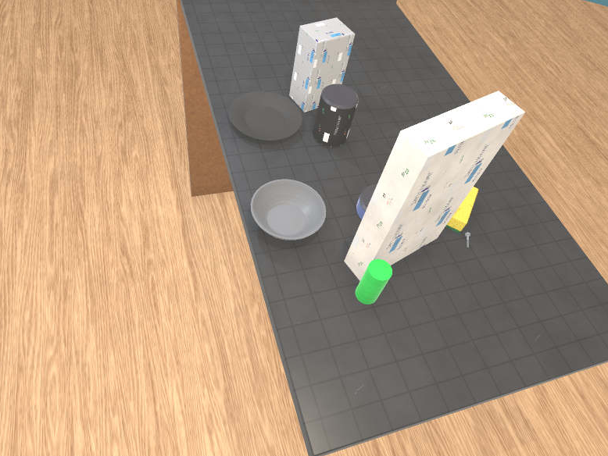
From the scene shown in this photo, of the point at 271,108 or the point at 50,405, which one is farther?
the point at 50,405

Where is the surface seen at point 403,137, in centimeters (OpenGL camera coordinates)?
(11.9, 10.8, -53.3)

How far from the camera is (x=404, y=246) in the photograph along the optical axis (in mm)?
742

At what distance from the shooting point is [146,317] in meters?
1.534

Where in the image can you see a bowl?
(287, 209)

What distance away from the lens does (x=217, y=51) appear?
1070 mm

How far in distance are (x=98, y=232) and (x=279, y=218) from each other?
1.161 metres

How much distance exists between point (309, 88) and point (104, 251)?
1108 millimetres

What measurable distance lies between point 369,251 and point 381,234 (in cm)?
5.5

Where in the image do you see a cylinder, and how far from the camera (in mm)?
[373, 281], 675 mm

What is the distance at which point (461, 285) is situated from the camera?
78.3 cm

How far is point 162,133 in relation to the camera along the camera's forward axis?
205.0cm

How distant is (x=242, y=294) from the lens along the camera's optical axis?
1639mm

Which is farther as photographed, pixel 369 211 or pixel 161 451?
pixel 161 451

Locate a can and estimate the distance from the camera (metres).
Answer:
(334, 115), 0.861 metres

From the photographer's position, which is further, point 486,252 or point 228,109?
point 228,109

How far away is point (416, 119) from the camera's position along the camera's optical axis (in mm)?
1035

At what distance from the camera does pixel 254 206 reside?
776mm

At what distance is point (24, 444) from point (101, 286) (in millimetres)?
520

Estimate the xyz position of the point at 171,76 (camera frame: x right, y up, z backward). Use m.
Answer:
(-0.680, 0.778, -2.290)

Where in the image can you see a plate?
[265,115]
